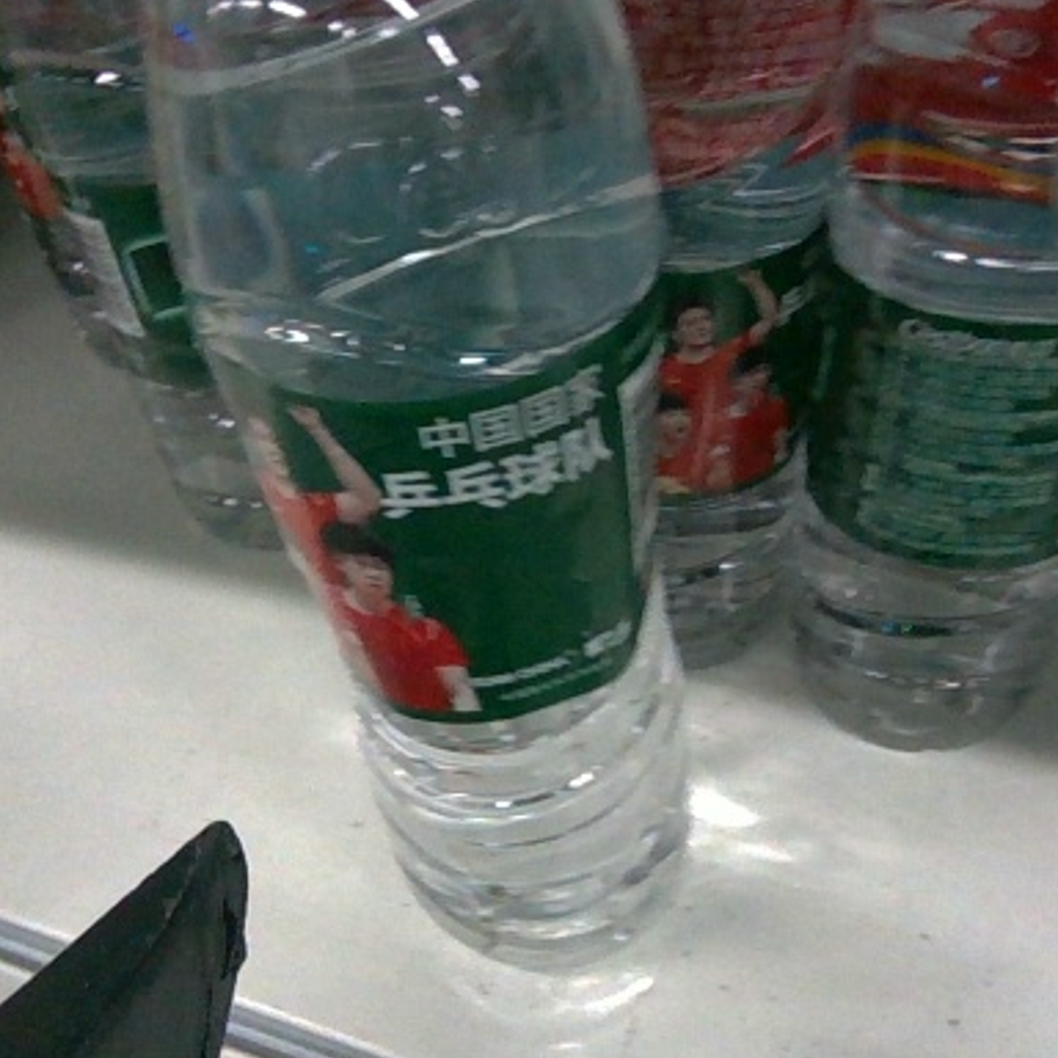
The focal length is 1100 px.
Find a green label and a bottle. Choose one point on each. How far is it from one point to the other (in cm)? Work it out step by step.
Green label: at (971, 444), depth ≈ 19.4 cm
Bottle: at (400, 136), depth ≈ 11.5 cm
Difference in the image plane ≈ 9.0 cm
Depth difference = 19.4 - 11.5 = 7.9 cm
Straight-line distance = √(difference in the image plane² + depth difference²) = √(9.0² + 7.9²) = 12.0 cm
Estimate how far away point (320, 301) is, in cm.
12.0
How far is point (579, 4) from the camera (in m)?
0.119
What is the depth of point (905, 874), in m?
0.240
